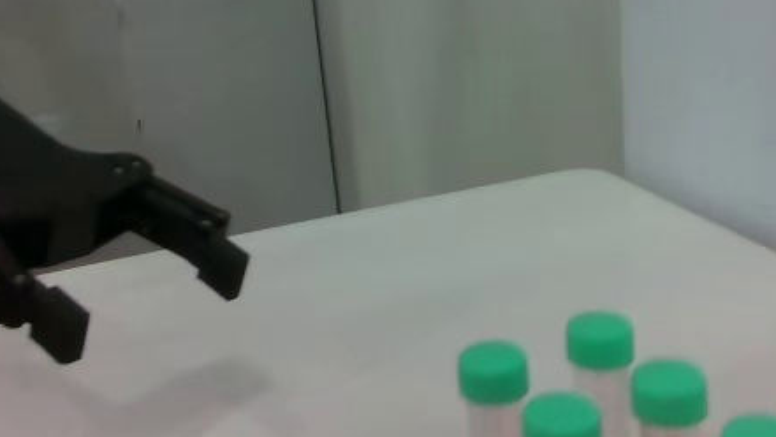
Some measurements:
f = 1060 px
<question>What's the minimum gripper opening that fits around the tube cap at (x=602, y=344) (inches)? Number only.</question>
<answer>0.8</answer>
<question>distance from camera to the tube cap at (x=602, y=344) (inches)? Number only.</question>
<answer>12.5</answer>
